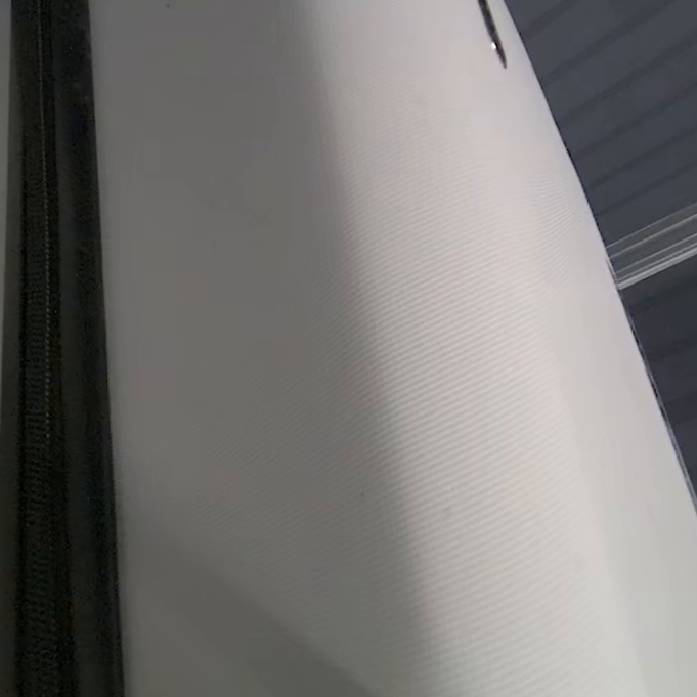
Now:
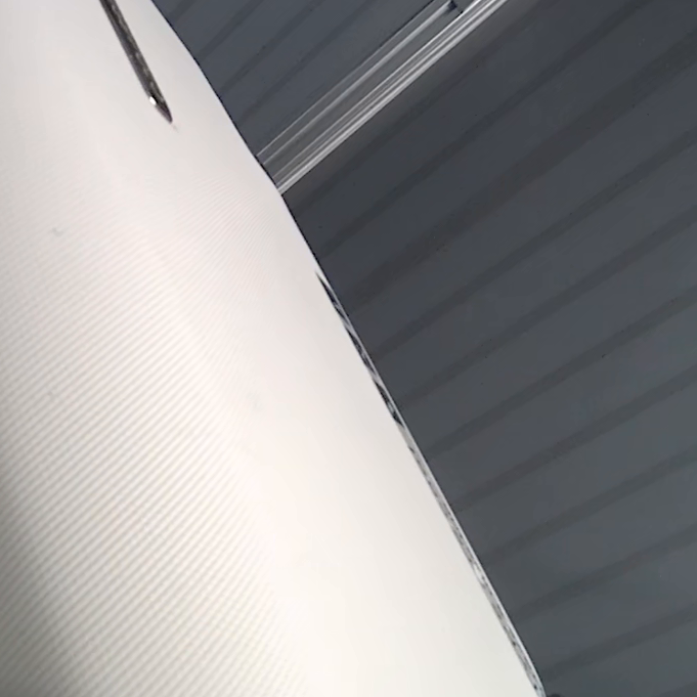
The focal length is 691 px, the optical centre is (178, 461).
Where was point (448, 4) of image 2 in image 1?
out of view
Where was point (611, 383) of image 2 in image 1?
out of view
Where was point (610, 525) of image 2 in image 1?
out of view
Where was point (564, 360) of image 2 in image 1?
out of view
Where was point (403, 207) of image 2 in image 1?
out of view
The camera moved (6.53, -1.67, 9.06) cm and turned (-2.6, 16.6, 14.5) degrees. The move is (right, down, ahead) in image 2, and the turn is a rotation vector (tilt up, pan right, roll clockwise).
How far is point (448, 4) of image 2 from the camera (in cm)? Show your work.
Match in image 1: out of view, so can't triangulate
Depth by eye ≈ 67.4 cm
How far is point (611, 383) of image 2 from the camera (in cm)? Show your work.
Match in image 1: out of view, so can't triangulate
Depth by eye ≈ 63.8 cm
